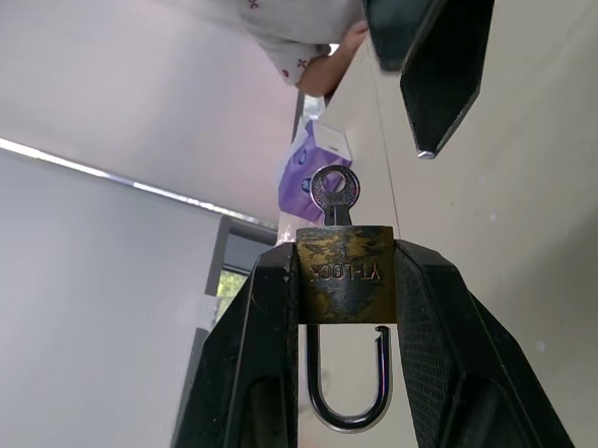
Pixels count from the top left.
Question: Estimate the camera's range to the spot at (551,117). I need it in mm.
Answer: 241 mm

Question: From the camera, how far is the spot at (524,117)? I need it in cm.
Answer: 26.2 cm

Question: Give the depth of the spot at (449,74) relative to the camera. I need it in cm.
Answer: 11.2 cm

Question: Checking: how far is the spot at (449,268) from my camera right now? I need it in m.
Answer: 0.077 m

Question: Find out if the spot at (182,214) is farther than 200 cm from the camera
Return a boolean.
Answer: false

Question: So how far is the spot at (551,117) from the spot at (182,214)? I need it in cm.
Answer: 91.7 cm

